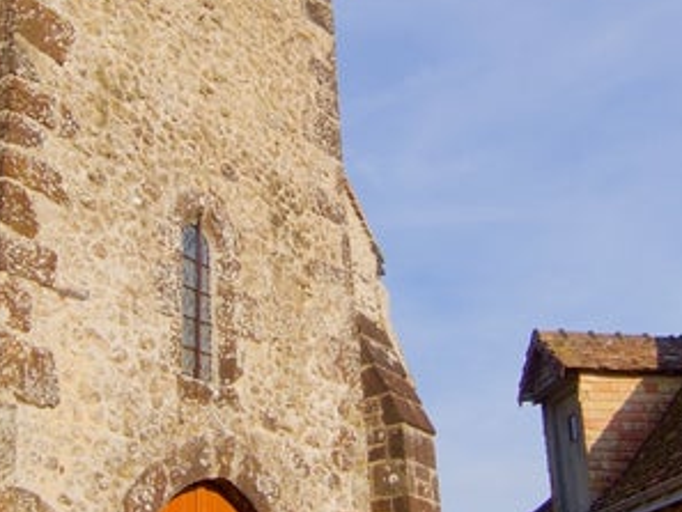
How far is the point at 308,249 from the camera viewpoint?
963 centimetres

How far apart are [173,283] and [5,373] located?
1.85 m

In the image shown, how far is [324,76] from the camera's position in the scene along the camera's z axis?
10.7 m

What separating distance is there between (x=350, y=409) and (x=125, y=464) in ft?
9.16

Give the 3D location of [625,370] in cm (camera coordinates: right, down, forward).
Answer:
(288, 117, 1169)

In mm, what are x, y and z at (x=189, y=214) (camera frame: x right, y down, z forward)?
(-1110, -302, 8283)

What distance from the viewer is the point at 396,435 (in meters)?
9.26

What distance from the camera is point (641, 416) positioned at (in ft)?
37.9

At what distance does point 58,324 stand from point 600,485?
21.1 feet

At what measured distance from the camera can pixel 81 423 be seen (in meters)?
6.70

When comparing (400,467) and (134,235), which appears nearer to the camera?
(134,235)

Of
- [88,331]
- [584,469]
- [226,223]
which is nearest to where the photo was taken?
[88,331]

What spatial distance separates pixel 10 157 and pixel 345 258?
3.98m

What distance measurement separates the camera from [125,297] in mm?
7380

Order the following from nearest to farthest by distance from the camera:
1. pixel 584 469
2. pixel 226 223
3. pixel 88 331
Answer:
1. pixel 88 331
2. pixel 226 223
3. pixel 584 469

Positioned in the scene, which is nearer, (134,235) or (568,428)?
(134,235)

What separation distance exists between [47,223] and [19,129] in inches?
23.7

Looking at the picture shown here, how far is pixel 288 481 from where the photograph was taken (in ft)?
27.5

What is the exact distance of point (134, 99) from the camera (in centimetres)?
804

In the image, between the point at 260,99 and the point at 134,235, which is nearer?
the point at 134,235

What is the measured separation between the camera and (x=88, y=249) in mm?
7169

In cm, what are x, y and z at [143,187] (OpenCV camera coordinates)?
(-137, -48, 786)

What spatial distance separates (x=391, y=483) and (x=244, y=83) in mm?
3485
